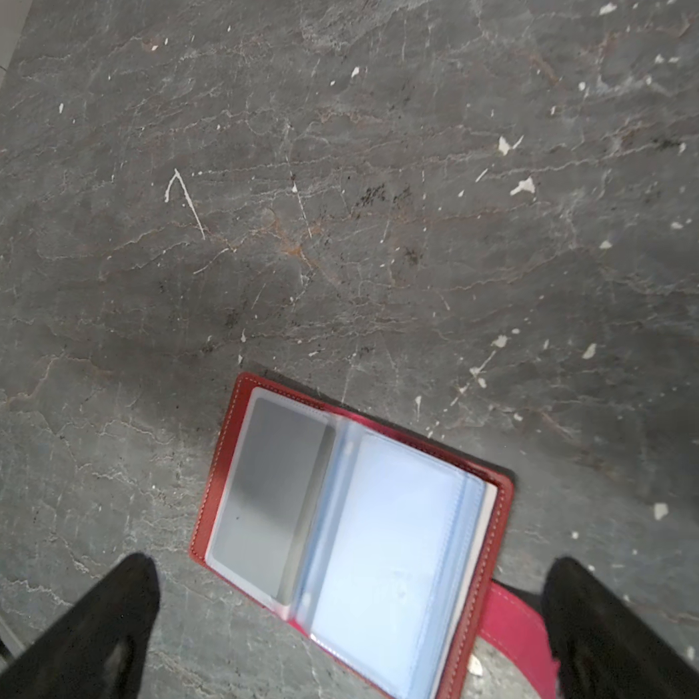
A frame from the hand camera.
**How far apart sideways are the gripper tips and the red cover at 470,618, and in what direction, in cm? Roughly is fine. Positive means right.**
5

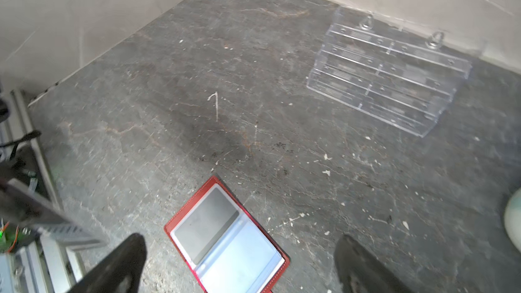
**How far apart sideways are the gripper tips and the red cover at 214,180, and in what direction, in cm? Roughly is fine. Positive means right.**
-4

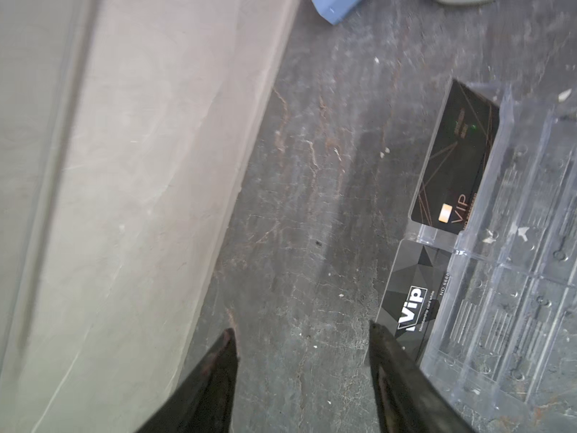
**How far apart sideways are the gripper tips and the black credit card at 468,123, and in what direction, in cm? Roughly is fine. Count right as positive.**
11

